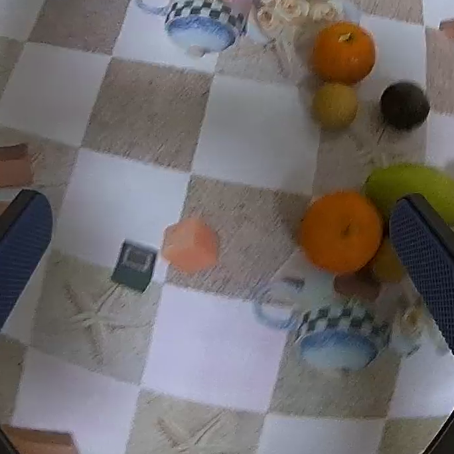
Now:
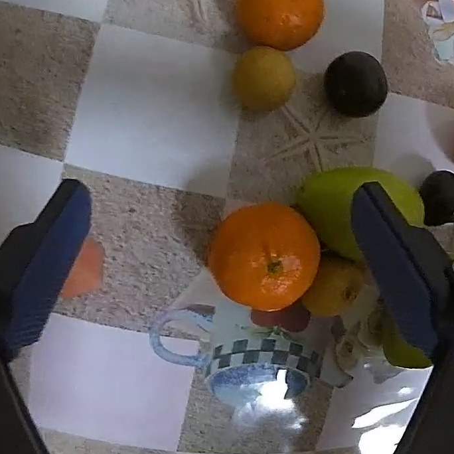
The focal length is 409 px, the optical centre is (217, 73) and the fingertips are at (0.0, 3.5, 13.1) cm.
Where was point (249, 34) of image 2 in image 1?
[322, 75]
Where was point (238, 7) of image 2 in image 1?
[313, 56]
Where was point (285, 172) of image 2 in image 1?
[356, 175]
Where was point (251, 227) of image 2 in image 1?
[330, 213]
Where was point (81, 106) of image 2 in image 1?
[203, 133]
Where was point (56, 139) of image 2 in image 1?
[185, 157]
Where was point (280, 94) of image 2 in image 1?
[348, 116]
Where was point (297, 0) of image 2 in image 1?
[353, 46]
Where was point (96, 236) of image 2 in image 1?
[214, 226]
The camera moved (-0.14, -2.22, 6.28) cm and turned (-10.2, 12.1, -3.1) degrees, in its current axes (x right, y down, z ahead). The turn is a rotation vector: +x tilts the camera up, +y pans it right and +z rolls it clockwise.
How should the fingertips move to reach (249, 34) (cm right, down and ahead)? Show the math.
Match in image 1: (322, 75)
Lens distortion: small
With the camera's turn undone = (322, 75) rotated by (10.2, -12.1, 3.1) degrees = (236, 6)
Disparity in y = 6 - 34 = -28 px
Pixels from centre = 6 - 73 = -67 px
Depth = (focal length · move down - pixels from centre · move ahead) / disparity = (409 · (-2.22) - (-67) · 6.28) / (-28) = (-907.98 - (-420.76)) / (-28) = -487.22 / (-28) = 17.4 cm
Right of the camera = (x - centre x) · depth / focal length = (249 - 217) · 17.4 / 409 = 1.4 cm
Down from the camera = (y - centre y) · depth / focal length = (34 - 73) · 17.4 / 409 = -1.7 cm
From the fingertips = (right, down, depth) - fingertips = (1.4, -1.7, 17.4) - (0.0, 3.5, 13.1) = (1.4, -5.2, 4.3) cm
Would closing now pinch that exact spot? no
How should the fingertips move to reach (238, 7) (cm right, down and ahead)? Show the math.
Match in image 1: (313, 56)
Lens distortion: small
With the camera's turn undone = (313, 56) rotated by (10.2, -12.1, 3.1) degrees = (229, -14)
Disparity in y = -14 - 7 = -21 px
Pixels from centre = -14 - 73 = -87 px
Depth = (focal length · move down - pixels from centre · move ahead) / disparity = (409 · (-2.22) - (-87) · 6.28) / (-21) = (-907.98 - (-546.36)) / (-21) = -361.62 / (-21) = 17.2 cm
Right of the camera = (x - centre x) · depth / focal length = (238 - 217) · 17.2 / 409 = 0.9 cm
Down from the camera = (y - centre y) · depth / focal length = (7 - 73) · 17.2 / 409 = -2.8 cm
From the fingertips = (right, down, depth) - fingertips = (0.9, -2.8, 17.2) - (0.0, 3.5, 13.1) = (0.9, -6.3, 4.1) cm
Would closing now pinch that exact spot? no
